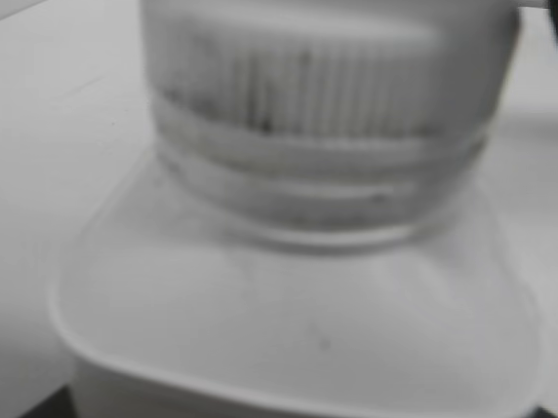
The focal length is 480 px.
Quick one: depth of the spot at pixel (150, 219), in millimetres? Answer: about 211 mm
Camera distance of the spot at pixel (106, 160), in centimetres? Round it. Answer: about 26 cm
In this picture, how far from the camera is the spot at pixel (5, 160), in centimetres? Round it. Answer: about 25 cm
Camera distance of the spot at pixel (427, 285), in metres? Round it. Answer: about 0.19 m
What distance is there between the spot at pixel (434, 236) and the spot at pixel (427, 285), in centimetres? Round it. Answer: about 3 cm
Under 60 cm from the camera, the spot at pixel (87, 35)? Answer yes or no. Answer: yes
